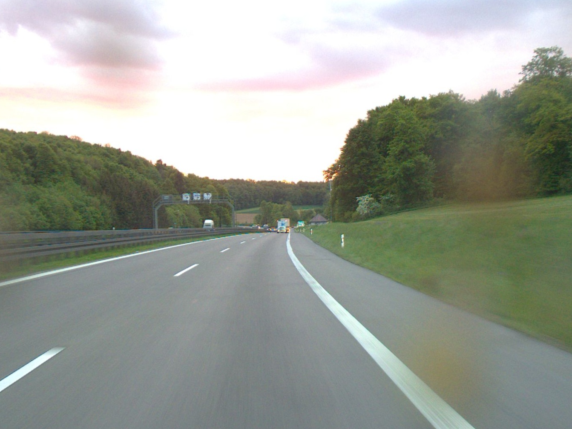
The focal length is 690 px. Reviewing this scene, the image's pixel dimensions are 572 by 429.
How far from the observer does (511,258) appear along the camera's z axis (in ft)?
56.9

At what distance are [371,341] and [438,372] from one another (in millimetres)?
2130

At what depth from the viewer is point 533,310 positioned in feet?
37.7

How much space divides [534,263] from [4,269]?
576 inches

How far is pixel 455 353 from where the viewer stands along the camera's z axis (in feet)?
28.1

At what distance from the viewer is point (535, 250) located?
58.0 ft

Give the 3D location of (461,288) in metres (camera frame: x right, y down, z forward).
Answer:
(3.87, 1.55, 15.26)

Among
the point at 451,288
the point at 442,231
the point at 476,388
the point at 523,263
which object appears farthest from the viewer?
the point at 442,231

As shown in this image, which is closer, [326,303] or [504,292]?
[504,292]

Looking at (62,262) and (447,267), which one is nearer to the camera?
(447,267)

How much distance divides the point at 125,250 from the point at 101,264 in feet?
32.8

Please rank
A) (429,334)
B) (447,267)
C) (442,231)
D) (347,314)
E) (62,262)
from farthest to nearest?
(442,231) → (62,262) → (447,267) → (347,314) → (429,334)

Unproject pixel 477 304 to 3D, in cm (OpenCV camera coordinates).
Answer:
(358, 161, 1300)

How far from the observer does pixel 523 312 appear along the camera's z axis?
37.8 feet

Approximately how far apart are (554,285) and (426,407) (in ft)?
29.6

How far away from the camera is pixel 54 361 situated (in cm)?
766

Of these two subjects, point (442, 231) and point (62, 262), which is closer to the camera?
point (62, 262)

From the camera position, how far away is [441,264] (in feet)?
63.6

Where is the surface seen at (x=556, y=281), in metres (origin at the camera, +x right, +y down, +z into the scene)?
(5.40, 1.27, 13.91)

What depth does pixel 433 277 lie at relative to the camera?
58.9 feet

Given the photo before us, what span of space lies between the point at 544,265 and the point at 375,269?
9.24 metres

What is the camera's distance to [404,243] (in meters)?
28.4

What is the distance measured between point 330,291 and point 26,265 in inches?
452
